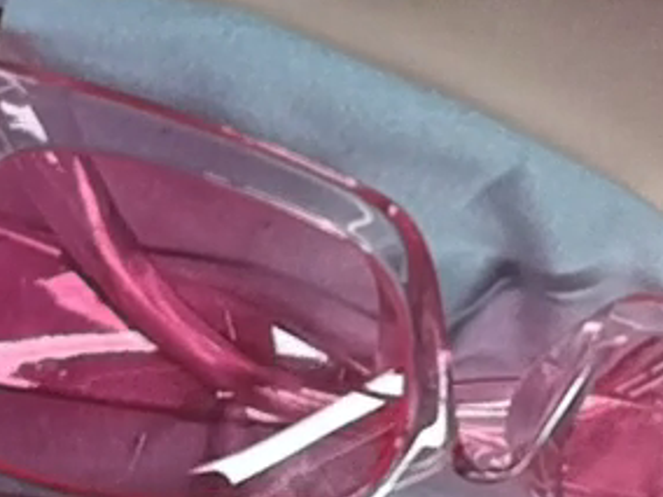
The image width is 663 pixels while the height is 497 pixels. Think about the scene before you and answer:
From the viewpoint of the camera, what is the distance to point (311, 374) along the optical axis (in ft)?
0.311

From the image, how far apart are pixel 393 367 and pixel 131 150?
4.2cm

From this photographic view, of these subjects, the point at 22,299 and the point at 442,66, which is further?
the point at 442,66

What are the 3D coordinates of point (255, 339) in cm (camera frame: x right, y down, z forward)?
(-0.9, 1.1, 9.3)

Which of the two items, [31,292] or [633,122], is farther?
[633,122]

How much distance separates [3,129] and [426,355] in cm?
5.9

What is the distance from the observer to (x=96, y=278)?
8.6cm

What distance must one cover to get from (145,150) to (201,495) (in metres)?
0.041

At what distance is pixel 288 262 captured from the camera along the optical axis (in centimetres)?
9.7

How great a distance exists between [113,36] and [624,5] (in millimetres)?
63

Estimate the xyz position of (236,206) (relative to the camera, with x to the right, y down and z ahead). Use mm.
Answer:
(-11, -5, 95)

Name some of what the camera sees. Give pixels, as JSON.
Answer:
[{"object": "blue cloth", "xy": [306, 122]}]

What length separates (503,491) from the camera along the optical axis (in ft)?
0.353

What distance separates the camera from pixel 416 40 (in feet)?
0.325

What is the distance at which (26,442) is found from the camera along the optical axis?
0.081 m

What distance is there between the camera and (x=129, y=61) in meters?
0.099

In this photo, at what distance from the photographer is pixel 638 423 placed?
120mm
